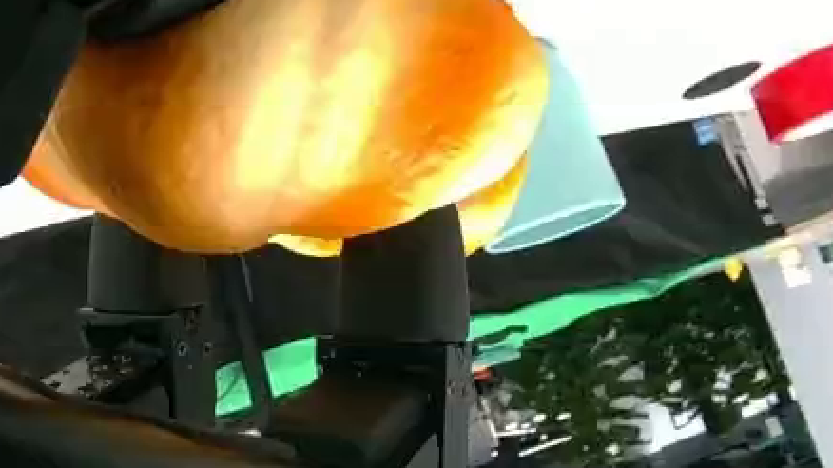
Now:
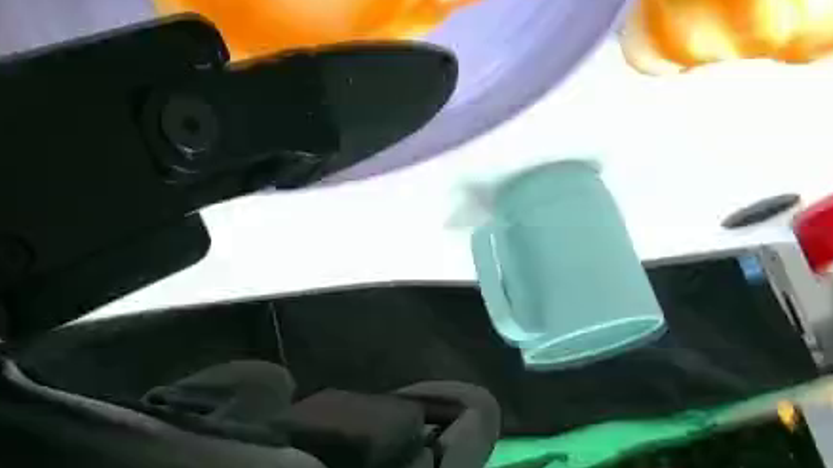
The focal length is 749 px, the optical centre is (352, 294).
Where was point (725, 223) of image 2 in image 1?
[686, 94]
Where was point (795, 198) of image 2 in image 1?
[757, 66]
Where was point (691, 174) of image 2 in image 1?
[653, 45]
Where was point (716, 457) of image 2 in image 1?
[666, 314]
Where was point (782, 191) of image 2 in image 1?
[744, 59]
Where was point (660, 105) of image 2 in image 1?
out of view
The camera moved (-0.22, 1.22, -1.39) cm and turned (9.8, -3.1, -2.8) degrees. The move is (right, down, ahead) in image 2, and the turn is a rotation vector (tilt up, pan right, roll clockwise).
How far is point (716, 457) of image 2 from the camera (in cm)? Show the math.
In image 1: (666, 314)
Lens distortion: small
Without the rotation = (666, 314) rotated by (-9.8, 3.1, 2.8) degrees = (718, 463)
Parallax in y = 463 − 457 = 6 px, too small to triangulate
Depth ≈ 390.8 cm
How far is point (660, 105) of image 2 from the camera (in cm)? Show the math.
In image 1: out of view, so can't triangulate
Depth ≈ 37.3 cm
